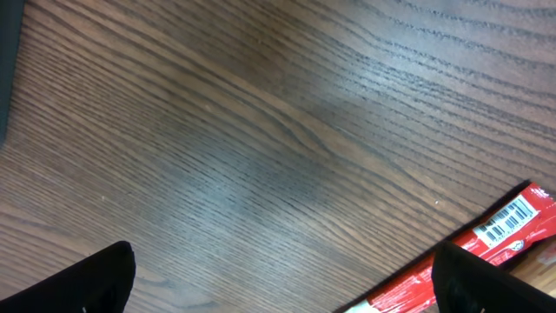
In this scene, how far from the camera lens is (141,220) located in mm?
195

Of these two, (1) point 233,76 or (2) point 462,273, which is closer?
(2) point 462,273

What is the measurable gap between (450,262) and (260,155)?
0.376ft

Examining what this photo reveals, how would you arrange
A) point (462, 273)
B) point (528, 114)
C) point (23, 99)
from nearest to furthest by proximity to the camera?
point (462, 273) → point (528, 114) → point (23, 99)

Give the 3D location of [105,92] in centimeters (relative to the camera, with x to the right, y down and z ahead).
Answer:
(-10.2, -3.8, 16.5)

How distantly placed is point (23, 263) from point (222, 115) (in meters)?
0.21

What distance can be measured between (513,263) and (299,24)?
19.2 cm

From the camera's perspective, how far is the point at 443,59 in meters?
0.14

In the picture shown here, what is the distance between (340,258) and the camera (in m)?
0.19

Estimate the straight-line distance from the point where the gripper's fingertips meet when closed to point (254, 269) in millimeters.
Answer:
118

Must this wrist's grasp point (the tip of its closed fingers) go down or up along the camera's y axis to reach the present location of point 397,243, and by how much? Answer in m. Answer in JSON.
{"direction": "down", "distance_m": 0.023}

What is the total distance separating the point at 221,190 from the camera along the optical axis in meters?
0.18

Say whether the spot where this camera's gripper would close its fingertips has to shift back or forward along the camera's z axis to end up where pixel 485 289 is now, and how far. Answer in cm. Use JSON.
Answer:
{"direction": "back", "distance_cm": 3.0}

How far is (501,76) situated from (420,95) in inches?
1.59

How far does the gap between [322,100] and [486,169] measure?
0.341ft

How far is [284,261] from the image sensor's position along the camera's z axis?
19.8 centimetres

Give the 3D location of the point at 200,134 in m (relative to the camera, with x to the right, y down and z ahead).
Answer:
(-0.047, -0.014, 0.169)

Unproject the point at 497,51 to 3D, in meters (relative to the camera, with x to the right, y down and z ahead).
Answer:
(0.110, -0.053, 0.141)

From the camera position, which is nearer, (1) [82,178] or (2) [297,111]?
(2) [297,111]

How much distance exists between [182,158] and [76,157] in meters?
0.07

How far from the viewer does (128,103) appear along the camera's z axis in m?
0.17

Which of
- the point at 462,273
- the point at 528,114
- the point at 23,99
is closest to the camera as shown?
the point at 462,273

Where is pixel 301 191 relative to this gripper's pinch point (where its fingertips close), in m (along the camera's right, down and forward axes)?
(0.015, -0.012, 0.082)

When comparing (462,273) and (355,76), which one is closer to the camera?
(462,273)

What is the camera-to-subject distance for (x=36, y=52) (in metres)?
0.16

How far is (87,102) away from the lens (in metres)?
0.17

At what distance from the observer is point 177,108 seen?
165 mm
